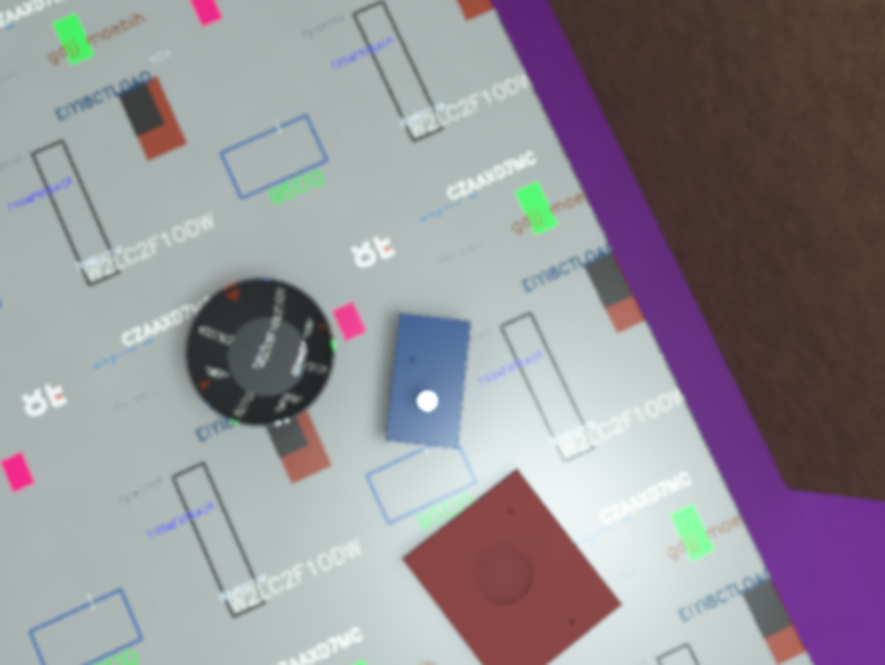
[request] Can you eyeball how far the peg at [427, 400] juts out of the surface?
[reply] About 0.027 metres
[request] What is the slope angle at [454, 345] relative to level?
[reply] About 0 deg
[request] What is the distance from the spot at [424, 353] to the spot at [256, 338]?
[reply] About 0.151 metres
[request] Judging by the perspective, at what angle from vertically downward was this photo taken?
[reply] About 6 deg
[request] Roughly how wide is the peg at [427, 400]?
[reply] About 0.014 metres
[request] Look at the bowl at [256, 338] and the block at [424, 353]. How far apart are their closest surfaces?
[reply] About 0.051 metres
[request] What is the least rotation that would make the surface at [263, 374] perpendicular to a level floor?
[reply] About 90 deg
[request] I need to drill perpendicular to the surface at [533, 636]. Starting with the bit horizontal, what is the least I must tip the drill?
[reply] About 90 deg
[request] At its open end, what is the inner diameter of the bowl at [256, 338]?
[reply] About 0.120 metres
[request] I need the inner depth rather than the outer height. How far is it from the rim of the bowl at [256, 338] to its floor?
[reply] About 0.051 metres
